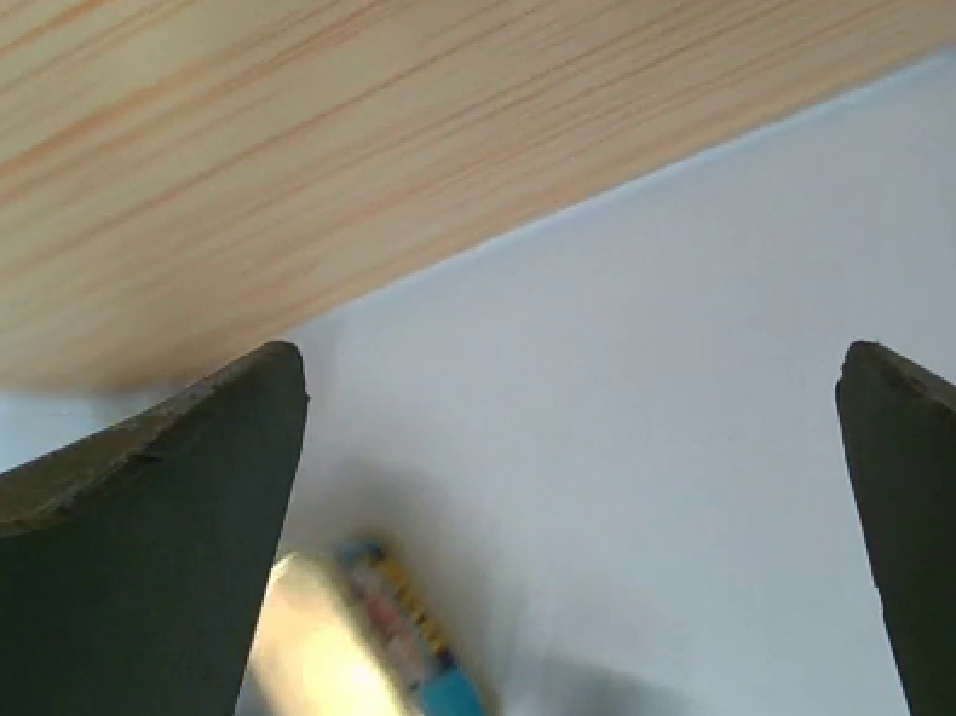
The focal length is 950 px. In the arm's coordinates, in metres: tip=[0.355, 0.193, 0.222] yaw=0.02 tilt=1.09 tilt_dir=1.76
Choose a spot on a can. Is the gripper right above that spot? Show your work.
Can: pixel (376, 707)
Where the gripper would land: (750, 398)
Offset right in the image ~ -0.124 m
Offset up in the image ~ -0.106 m
Image right, in the arm's axes = (cos(yaw), sin(yaw)) = (cos(0.02), sin(0.02)) = (1.000, 0.020)
Image up, in the arm's axes = (-sin(yaw), cos(yaw)) = (-0.020, 1.000)
Move = offset right * image right + offset up * image up = -0.124 * (1.000, 0.020) + (-0.106) * (-0.020, 1.000) = (-0.122, -0.108) m
New position = tip + move = (0.355, 0.193) + (-0.122, -0.108) = (0.233, 0.085) m
Length of the move = sqrt((-0.122)**2 + (-0.108)**2) = 0.163 m
Lined up (within 0.02 m)? 0.163 >= 0.02, so no
